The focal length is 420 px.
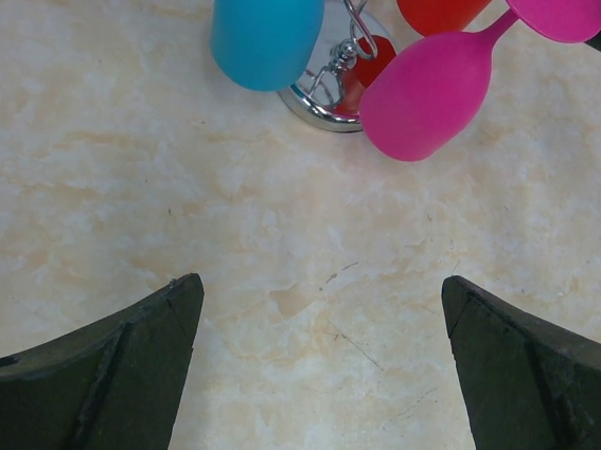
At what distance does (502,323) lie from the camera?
97 millimetres

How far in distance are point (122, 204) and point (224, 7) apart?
0.607 ft

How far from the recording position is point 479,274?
444 millimetres

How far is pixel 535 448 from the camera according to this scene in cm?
8.1

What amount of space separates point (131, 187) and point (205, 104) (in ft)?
0.348

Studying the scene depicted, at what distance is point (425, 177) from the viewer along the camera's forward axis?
0.452 metres

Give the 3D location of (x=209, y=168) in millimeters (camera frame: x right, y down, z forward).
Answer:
(-85, -52, 391)

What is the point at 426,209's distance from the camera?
0.444 m

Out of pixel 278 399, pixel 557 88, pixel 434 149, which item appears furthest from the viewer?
pixel 557 88

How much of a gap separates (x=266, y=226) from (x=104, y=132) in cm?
16.5

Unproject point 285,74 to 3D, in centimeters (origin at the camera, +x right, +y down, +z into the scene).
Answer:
(-1.1, -11.5, 32.0)

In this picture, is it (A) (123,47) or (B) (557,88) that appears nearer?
(A) (123,47)

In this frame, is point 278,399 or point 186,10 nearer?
point 278,399

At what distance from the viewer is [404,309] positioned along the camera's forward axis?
1.354 ft

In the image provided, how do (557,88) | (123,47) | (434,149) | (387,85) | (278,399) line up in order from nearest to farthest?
(387,85)
(434,149)
(278,399)
(123,47)
(557,88)

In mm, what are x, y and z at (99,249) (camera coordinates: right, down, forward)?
(-169, 21, 353)

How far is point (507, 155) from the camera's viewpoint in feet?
1.604

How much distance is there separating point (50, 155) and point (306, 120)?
23.2 cm

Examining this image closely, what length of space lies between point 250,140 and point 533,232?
344mm

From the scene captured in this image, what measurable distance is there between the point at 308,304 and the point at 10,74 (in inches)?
12.85

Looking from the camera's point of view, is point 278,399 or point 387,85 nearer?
point 387,85

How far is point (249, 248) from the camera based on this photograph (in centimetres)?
38.6

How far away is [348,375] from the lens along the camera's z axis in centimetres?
38.4
